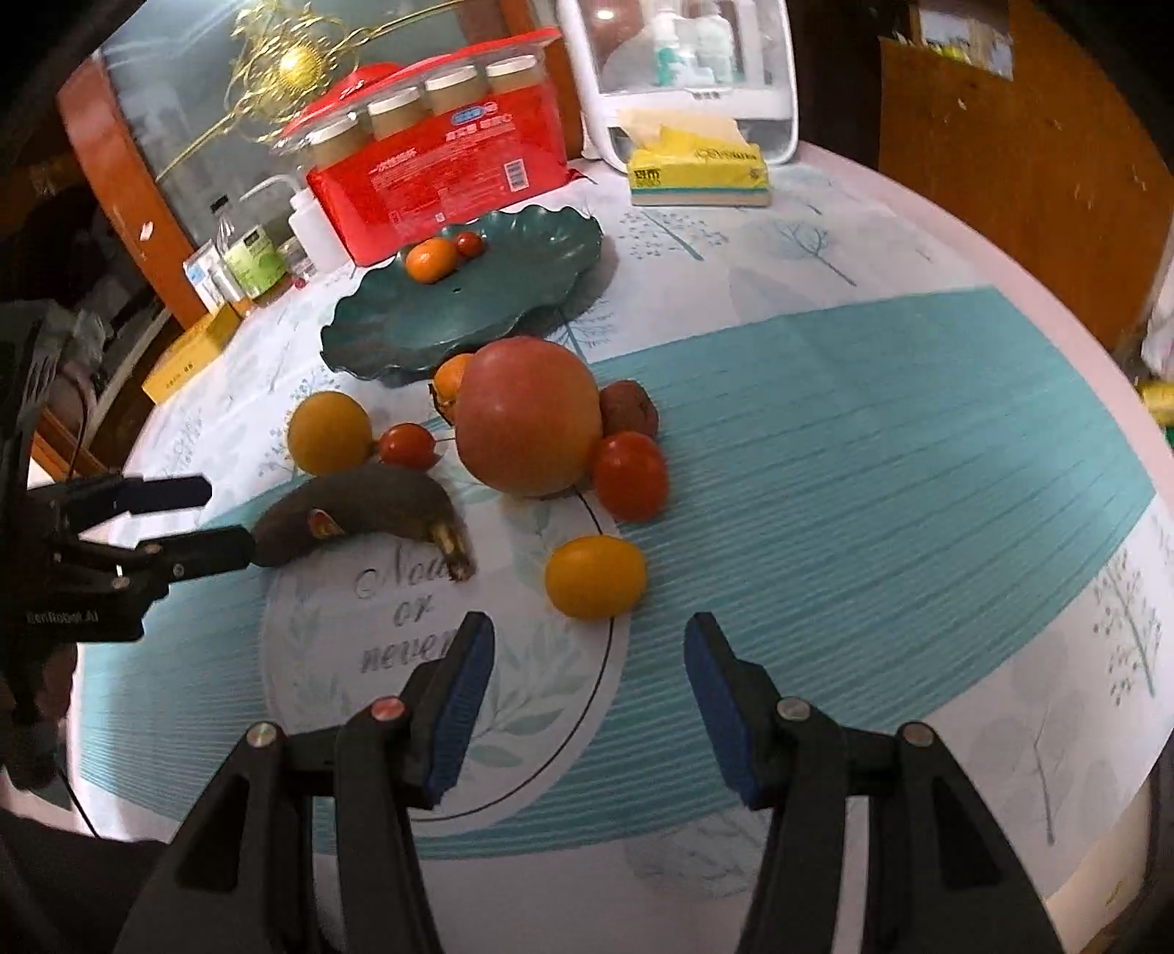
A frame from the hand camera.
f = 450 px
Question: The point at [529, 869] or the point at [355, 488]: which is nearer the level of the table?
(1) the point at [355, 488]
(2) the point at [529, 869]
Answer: (2) the point at [529, 869]

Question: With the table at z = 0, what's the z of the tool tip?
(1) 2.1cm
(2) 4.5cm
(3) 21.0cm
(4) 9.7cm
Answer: (2) 4.5cm

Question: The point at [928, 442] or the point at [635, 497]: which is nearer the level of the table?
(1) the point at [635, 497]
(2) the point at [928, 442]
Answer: (2) the point at [928, 442]

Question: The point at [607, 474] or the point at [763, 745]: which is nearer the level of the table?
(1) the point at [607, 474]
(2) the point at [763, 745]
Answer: (1) the point at [607, 474]

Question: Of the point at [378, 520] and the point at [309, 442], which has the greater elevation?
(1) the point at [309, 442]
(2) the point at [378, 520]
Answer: (1) the point at [309, 442]

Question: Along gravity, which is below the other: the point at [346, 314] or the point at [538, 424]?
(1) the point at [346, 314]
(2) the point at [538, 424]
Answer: (1) the point at [346, 314]

